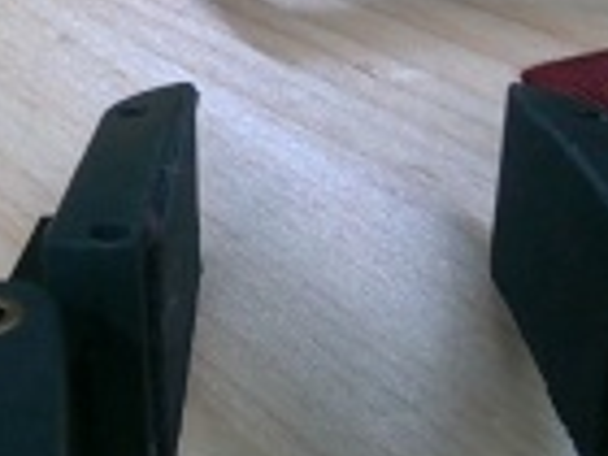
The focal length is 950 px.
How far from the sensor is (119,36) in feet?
0.410

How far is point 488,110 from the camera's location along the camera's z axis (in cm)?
12.1

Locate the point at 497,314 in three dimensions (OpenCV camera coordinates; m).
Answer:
(0.022, 0.010, 0.111)

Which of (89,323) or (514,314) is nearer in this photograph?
(89,323)

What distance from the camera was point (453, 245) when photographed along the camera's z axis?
0.373 ft

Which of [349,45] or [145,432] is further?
[349,45]

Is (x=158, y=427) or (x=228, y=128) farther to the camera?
(x=228, y=128)

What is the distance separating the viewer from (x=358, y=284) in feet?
0.367

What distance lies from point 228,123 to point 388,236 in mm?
25

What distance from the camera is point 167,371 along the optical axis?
0.254 ft

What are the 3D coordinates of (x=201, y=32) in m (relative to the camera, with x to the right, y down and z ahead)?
(-0.014, -0.026, 0.125)

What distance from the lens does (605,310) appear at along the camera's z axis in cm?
7.5

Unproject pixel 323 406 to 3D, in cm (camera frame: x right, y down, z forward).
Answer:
(0.2, 1.9, 10.6)

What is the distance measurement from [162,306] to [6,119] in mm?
56

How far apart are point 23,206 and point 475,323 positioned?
5.6 centimetres

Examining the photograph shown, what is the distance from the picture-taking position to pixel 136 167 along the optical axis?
0.080m

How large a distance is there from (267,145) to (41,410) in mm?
64

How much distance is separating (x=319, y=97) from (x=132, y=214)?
54mm

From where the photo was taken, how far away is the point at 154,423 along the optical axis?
0.248 feet

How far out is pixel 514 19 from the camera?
0.127m

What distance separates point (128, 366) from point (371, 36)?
6.8cm
